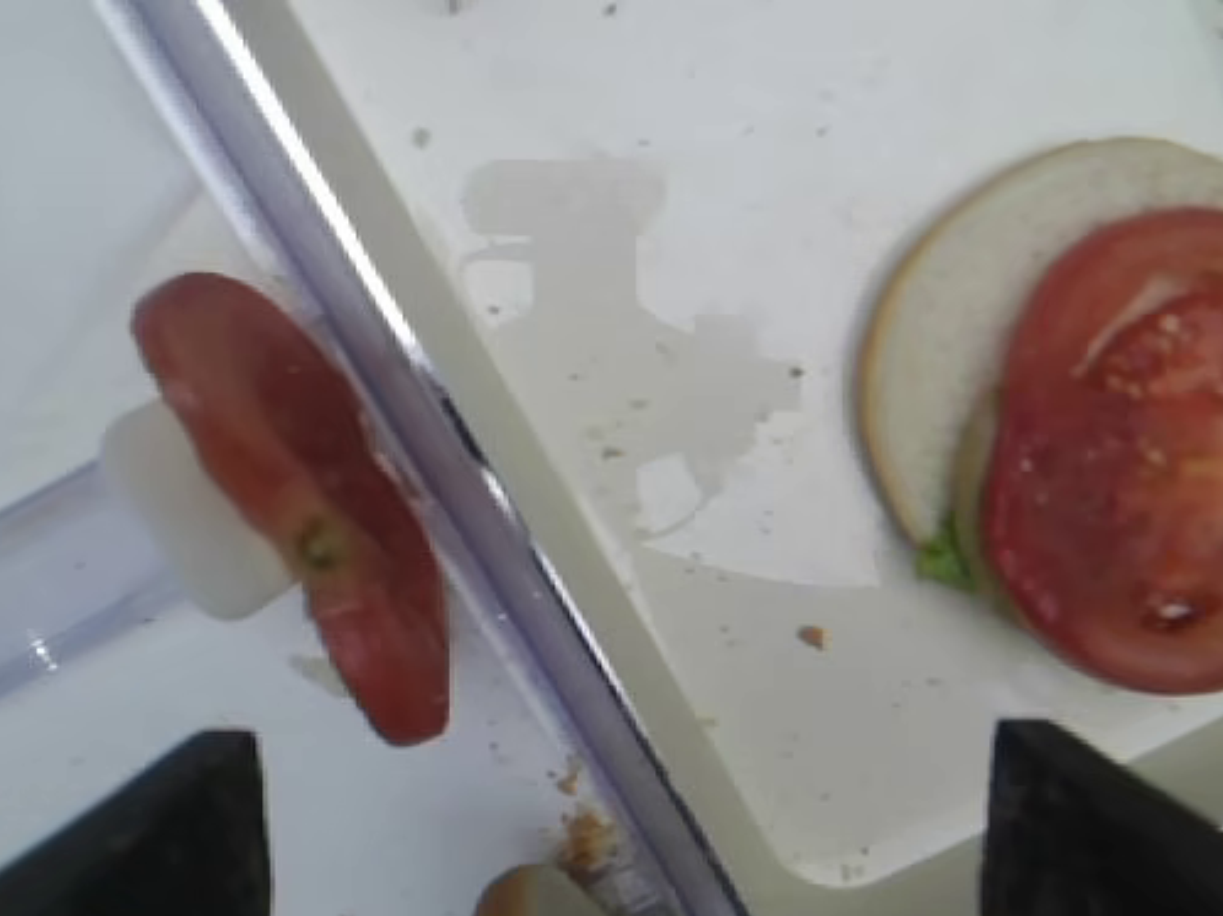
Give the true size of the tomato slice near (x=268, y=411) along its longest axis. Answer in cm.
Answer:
8.4
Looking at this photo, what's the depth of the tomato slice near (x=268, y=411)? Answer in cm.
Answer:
19.6
